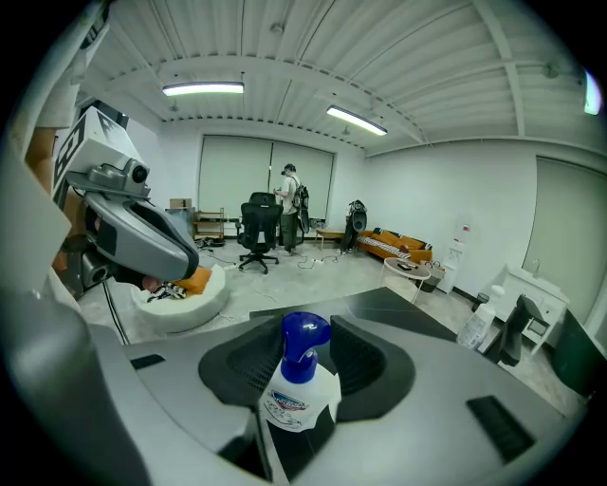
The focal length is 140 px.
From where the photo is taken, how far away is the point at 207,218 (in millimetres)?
3040

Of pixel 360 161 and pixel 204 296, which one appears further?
pixel 360 161

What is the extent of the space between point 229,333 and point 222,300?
1.490m

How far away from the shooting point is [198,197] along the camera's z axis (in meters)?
2.955

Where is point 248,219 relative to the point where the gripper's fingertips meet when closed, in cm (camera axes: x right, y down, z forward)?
(-72.8, -37.9, 162.0)

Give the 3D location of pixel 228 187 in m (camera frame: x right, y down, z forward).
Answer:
(-1.921, -1.429, 3.139)

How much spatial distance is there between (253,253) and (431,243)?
3.354 meters

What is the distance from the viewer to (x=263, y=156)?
125.63 inches

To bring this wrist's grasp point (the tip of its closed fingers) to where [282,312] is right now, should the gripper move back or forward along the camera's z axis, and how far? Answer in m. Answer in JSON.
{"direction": "forward", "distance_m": 0.230}

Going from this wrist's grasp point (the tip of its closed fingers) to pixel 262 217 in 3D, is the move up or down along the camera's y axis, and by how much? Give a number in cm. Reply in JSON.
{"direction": "up", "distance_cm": 40.6}

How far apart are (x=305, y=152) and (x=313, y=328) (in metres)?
4.253

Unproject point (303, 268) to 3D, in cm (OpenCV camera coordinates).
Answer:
(-3.5, 38.2, 238.1)

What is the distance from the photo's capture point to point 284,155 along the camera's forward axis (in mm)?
3343

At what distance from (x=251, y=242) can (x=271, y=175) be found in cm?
235.1

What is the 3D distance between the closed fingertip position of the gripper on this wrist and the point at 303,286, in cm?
183.3

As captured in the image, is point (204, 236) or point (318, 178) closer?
point (204, 236)

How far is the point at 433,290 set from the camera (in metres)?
1.876

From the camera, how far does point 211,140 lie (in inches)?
105.07

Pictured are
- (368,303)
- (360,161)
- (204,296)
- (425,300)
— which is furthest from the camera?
(360,161)

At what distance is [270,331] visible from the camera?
0.271ft

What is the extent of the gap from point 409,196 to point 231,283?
385.9cm

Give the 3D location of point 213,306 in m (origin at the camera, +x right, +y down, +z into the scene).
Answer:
(-0.833, 0.549, 1.110)

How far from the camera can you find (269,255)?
2.653 m

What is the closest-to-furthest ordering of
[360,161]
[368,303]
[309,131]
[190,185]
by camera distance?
[368,303]
[190,185]
[309,131]
[360,161]

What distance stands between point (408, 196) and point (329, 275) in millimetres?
2617

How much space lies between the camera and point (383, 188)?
3.458 metres

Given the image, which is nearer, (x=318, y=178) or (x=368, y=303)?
(x=368, y=303)
